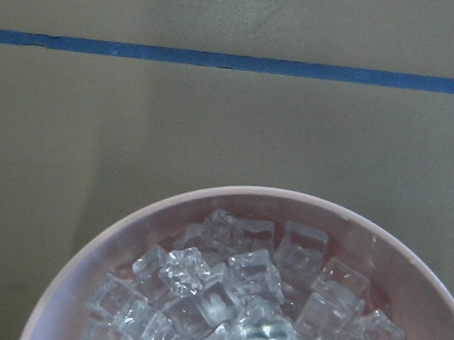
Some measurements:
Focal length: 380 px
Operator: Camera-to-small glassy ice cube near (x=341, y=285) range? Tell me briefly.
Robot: Depth: 198 mm.
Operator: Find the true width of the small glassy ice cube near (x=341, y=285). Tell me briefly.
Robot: Approximately 23 mm.
